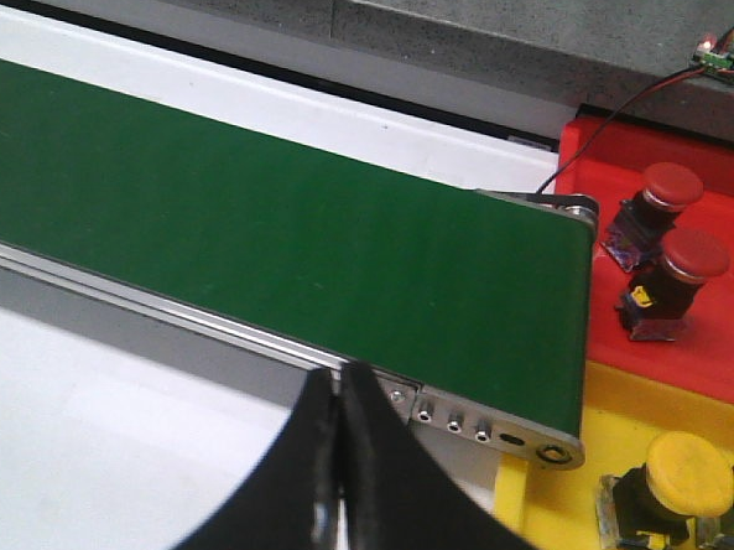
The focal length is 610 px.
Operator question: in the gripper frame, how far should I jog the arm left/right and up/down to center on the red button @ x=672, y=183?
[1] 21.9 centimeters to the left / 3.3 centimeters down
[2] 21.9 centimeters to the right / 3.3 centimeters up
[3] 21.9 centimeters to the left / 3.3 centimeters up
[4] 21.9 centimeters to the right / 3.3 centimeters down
4
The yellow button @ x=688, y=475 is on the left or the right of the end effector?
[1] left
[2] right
2
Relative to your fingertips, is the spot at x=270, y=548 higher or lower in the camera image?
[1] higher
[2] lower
2
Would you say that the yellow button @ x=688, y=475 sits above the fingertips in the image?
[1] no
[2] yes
1
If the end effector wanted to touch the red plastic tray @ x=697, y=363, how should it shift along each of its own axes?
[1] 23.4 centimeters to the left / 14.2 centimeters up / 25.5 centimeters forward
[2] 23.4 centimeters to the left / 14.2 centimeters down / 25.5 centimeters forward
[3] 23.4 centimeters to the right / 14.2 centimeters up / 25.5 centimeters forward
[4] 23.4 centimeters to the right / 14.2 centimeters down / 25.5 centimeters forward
4
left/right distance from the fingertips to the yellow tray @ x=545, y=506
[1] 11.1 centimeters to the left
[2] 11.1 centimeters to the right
2
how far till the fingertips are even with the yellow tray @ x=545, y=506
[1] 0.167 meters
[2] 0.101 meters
1
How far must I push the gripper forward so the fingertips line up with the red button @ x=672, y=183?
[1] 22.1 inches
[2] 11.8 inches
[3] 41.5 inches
2
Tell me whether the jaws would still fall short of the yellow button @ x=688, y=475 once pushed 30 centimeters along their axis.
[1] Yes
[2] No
2
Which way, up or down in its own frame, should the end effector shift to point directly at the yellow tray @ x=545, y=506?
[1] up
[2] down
2
